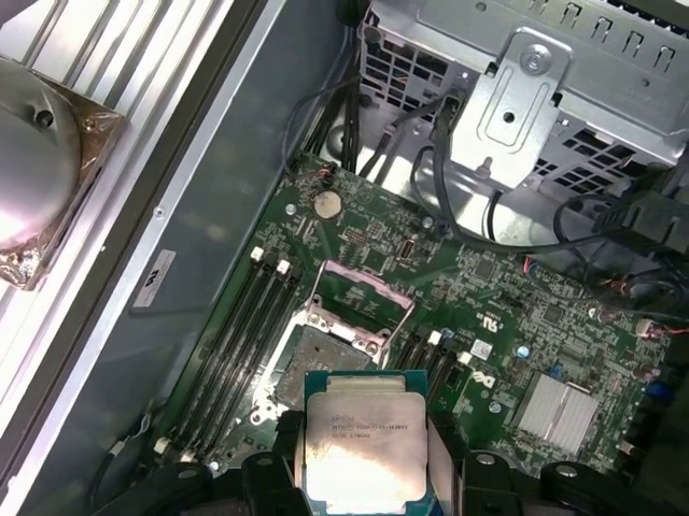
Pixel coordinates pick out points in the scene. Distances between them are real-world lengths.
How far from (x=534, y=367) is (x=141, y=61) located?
0.39 meters

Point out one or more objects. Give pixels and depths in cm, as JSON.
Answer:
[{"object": "grey sticker", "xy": [152, 280], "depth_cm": 20.0}, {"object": "cpu cover", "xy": [361, 302], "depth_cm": 30.9}]

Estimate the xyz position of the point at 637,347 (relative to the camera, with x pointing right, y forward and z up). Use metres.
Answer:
(0.212, 0.303, -0.061)

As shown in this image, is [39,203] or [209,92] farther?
[39,203]

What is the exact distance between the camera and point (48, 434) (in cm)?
16.0

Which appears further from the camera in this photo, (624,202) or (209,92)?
(624,202)

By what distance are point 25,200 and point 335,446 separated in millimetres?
293

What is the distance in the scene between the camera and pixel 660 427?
288 mm

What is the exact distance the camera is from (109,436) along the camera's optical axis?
0.25 metres

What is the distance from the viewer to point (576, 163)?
0.28 m

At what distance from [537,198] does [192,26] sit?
31.1 cm

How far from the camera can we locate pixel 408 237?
306 millimetres

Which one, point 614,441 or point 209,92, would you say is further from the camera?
point 614,441

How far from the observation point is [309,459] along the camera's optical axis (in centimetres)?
15.0

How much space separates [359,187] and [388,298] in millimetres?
84

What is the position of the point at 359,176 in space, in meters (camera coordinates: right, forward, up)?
(0.013, 0.316, 0.064)

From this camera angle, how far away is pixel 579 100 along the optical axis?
0.773ft

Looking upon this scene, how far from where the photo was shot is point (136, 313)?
199mm
